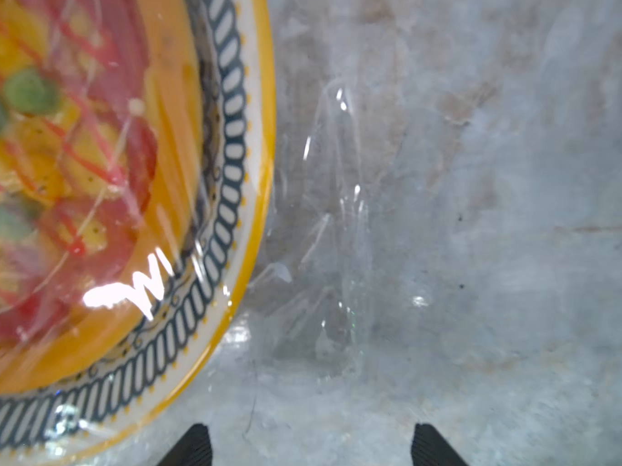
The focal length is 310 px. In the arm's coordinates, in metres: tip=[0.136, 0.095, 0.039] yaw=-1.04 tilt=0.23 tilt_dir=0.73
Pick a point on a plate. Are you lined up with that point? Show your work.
Plate: pixel (92, 422)
Spot straight below the gripper: (323, 372)
Gap right in the image ≈ -0.083 m
Gap up in the image ≈ -0.007 m
Image right, in the arm's axes = (cos(yaw), sin(yaw)) = (cos(-1.04), sin(-1.04)) = (0.506, -0.862)
Image up, in the arm's axes = (-sin(yaw), cos(yaw)) = (0.862, 0.506)
Move = gap right × image right + gap up × image up = -0.083 × (0.506, -0.862) + (-0.007) × (0.862, 0.506) = (-0.048, 0.068) m
Target = tip + move = (0.136, 0.095) + (-0.048, 0.068) = (0.088, 0.163) m
Distance to move = √((-0.048)² + 0.068²) = 0.083 m
Lined up (within 0.02 m)? 0.083 ≥ 0.02, so no
